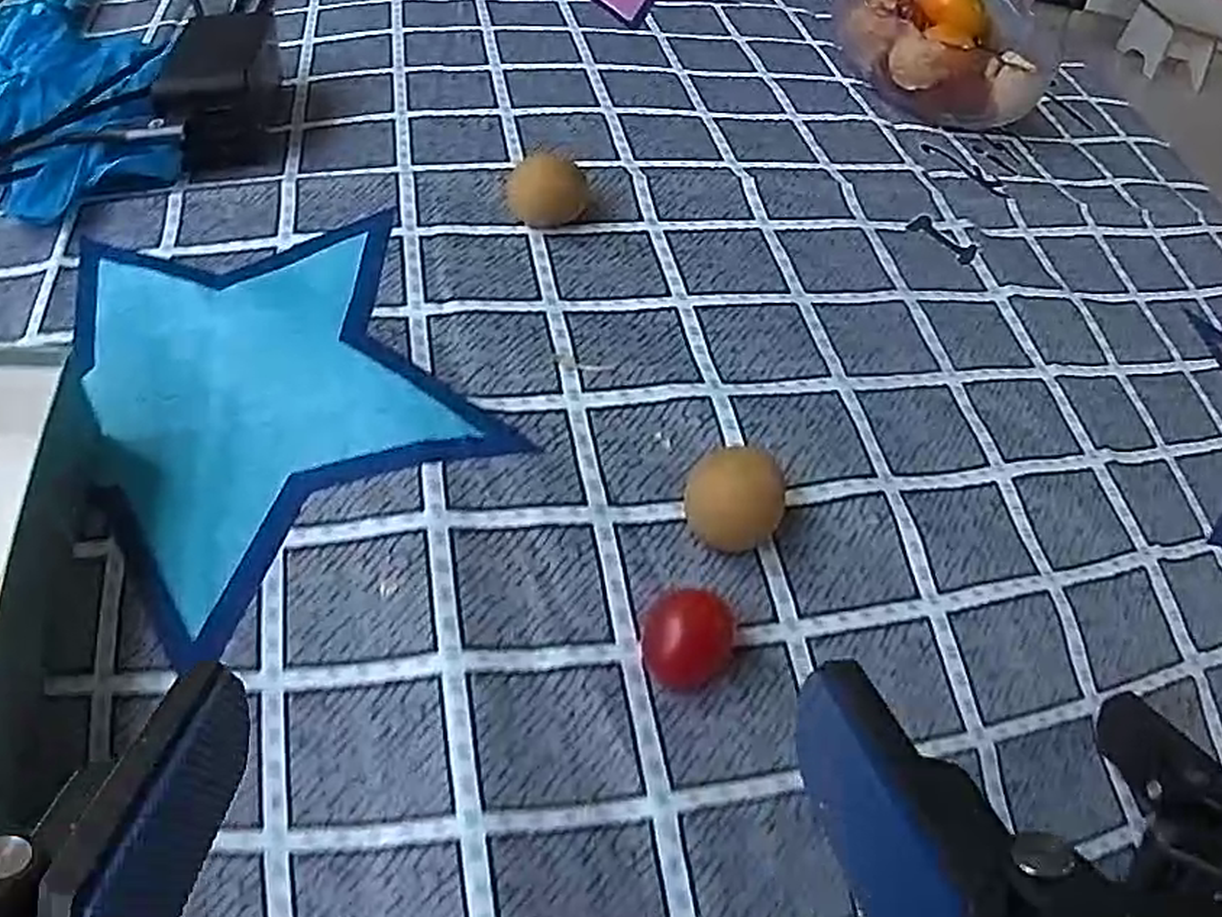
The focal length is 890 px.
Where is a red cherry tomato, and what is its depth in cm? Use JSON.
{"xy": [687, 641], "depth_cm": 19.3}
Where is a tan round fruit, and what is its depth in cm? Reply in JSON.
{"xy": [733, 496], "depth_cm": 21.4}
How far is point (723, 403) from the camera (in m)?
0.26
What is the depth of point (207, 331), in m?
0.26
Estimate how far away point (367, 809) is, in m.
0.18
